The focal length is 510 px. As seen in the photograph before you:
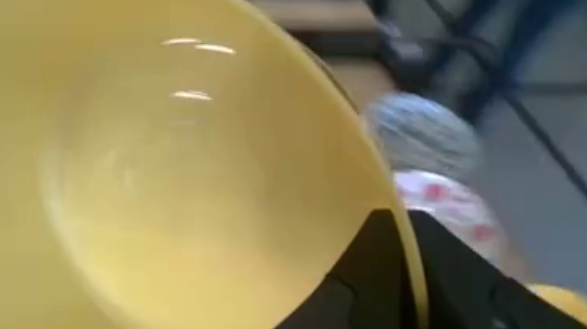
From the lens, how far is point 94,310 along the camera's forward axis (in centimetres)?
15.8

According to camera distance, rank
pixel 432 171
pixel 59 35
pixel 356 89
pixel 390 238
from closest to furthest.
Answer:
pixel 390 238, pixel 59 35, pixel 432 171, pixel 356 89

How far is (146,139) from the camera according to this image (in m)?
0.15

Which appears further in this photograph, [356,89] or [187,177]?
[356,89]

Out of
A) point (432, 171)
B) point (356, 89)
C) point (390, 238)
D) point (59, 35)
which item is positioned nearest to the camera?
point (390, 238)

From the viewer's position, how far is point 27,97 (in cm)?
14.6

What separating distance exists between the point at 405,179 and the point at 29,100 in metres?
0.40

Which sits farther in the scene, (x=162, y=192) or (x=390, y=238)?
(x=162, y=192)

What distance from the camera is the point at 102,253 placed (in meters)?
0.16

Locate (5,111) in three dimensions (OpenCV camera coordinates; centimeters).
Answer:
(-7.7, -1.4, 14.6)

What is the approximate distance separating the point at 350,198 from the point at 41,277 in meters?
0.09

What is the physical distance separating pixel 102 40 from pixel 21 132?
38 millimetres

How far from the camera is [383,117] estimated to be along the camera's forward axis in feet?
1.85

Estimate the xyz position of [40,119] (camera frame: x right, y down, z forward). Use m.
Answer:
(-0.070, -0.013, 0.150)

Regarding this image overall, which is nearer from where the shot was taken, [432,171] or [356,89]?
[432,171]

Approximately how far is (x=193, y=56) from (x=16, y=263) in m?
0.08

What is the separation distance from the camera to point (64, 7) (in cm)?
12.6

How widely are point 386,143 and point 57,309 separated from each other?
0.44 m

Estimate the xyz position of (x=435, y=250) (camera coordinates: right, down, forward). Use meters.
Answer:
(0.023, 0.014, 0.083)

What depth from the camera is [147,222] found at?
6.20 inches

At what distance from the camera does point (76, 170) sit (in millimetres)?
157

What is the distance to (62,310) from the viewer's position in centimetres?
15.6
